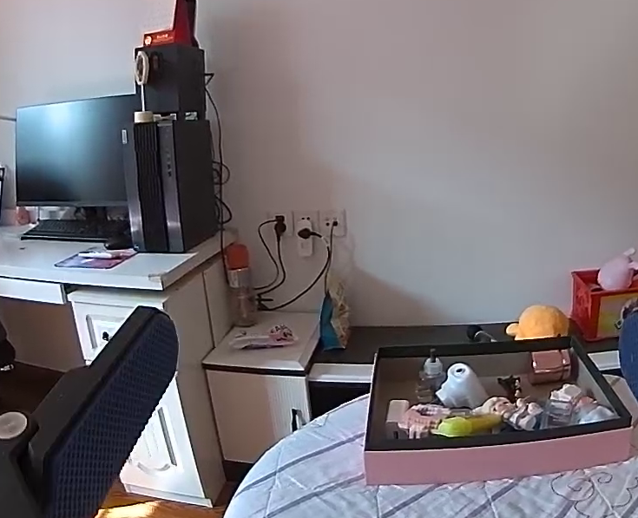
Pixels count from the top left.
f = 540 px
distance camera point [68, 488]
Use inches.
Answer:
Estimated at 3.1 in.
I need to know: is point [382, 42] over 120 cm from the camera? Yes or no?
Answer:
Yes.
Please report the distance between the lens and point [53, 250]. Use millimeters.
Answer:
Estimated at 1540 mm.
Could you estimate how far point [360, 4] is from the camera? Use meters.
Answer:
1.513 m from the camera.
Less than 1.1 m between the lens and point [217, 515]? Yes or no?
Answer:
No.
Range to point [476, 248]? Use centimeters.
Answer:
161.9 cm or so.
